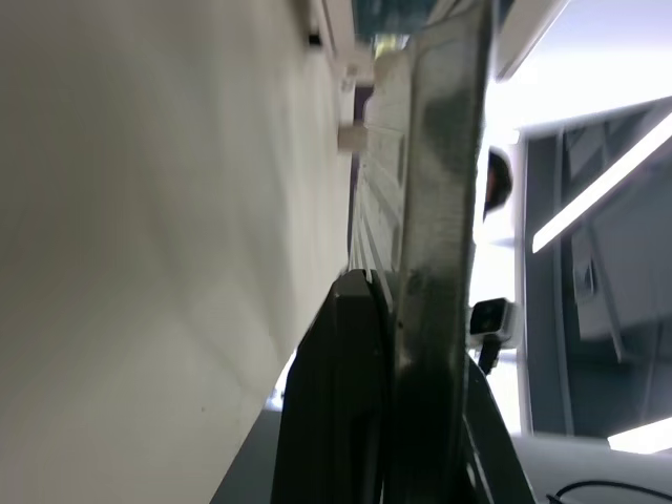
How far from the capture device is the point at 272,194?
24.9 cm

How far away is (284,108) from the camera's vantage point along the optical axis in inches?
10.08

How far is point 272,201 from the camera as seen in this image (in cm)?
24.9

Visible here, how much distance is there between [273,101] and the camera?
23.8cm

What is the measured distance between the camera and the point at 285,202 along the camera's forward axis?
0.273m

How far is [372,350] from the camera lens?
64 mm
